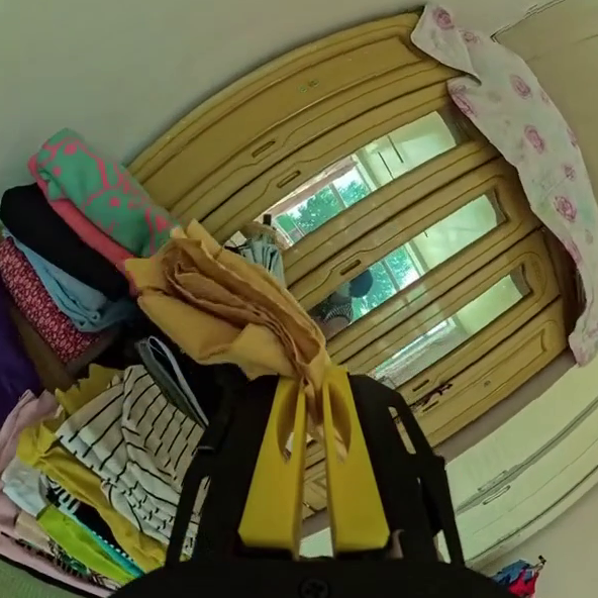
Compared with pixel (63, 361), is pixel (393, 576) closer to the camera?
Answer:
Yes.
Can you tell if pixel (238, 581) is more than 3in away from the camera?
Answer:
No.
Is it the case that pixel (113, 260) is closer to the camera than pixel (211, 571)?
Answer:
No.
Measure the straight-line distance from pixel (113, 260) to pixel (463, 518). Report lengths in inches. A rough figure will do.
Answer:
93in.
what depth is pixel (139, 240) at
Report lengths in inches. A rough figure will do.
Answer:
24in.
